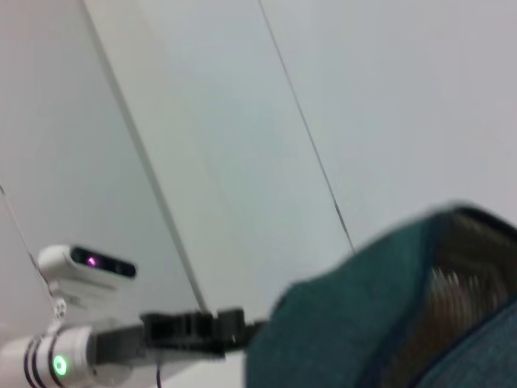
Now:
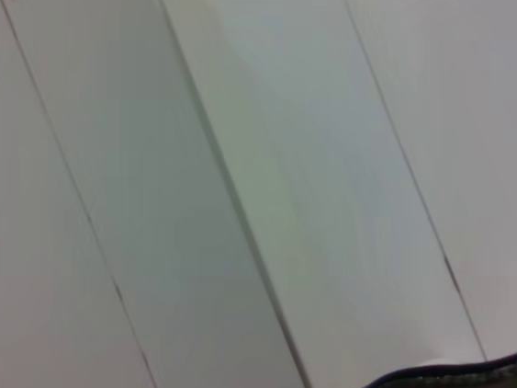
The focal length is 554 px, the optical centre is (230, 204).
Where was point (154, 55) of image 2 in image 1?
[62, 17]
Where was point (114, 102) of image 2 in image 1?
[21, 62]
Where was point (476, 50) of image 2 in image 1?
[352, 9]
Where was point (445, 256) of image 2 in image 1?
[331, 191]
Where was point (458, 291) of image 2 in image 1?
[341, 220]
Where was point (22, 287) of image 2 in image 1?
out of view
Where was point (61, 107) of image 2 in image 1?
out of view
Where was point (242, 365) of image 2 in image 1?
hidden
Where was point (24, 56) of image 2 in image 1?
out of view
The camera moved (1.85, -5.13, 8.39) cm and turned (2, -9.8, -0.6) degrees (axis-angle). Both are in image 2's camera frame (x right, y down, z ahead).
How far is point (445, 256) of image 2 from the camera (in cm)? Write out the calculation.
Same point in image 1: (331, 191)
Lens distortion: small
With the camera's turn undone = (331, 191) rotated by (-2, 9.8, 0.6) degrees = (433, 212)
Disparity in y = 212 - 256 = -44 px
Pixels from centre = 212 - 204 = 8 px
Depth = (focal length · move down - pixels from centre · move ahead) / disparity = (554 · (-5.13) - 8 · 8.39) / (-44) = (-2842.02 - 67.12) / (-44) = -2909.14 / (-44) = 66.1 cm
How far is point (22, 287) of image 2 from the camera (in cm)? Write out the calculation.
Same point in image 1: out of view, so can't triangulate
Depth ≈ 132.2 cm
